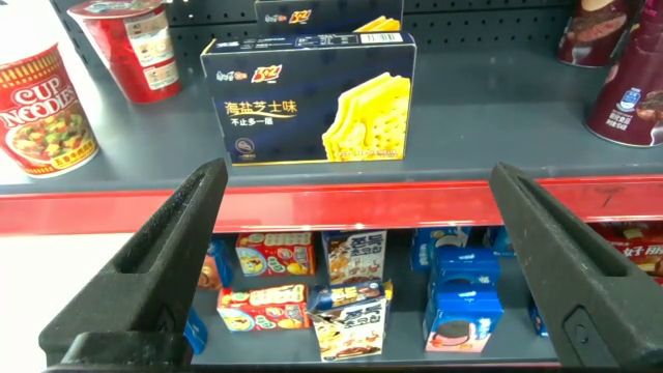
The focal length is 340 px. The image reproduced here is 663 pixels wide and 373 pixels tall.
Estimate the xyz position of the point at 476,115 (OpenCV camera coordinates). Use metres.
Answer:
(0.157, -0.083, 0.365)

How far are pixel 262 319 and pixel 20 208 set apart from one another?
0.375 metres

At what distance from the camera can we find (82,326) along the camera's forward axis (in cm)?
6.4

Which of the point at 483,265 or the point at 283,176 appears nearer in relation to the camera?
the point at 283,176

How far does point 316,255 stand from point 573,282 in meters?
0.635

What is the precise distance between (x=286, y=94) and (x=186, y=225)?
0.644 ft

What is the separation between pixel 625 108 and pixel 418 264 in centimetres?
44.2

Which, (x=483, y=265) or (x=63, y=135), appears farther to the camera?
(x=483, y=265)

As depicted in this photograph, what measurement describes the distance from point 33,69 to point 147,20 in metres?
0.135

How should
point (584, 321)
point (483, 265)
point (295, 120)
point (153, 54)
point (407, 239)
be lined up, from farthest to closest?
point (407, 239), point (483, 265), point (153, 54), point (295, 120), point (584, 321)

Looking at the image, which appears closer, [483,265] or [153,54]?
[153,54]

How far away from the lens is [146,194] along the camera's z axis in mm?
316

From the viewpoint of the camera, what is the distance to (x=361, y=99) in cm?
26.9

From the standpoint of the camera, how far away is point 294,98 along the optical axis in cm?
27.0

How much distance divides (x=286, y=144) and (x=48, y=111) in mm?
215

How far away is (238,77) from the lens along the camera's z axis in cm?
26.0

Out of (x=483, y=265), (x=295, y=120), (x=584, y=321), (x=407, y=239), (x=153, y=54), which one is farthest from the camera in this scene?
(x=407, y=239)

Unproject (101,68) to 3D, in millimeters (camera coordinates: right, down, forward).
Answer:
(-347, -188, 515)

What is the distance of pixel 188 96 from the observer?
1.419ft

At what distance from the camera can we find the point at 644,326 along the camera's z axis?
0.214 ft

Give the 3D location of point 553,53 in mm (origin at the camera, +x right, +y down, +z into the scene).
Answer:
(319, -199, 483)

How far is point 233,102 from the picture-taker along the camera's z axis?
0.897ft

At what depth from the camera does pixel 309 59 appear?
0.250 metres
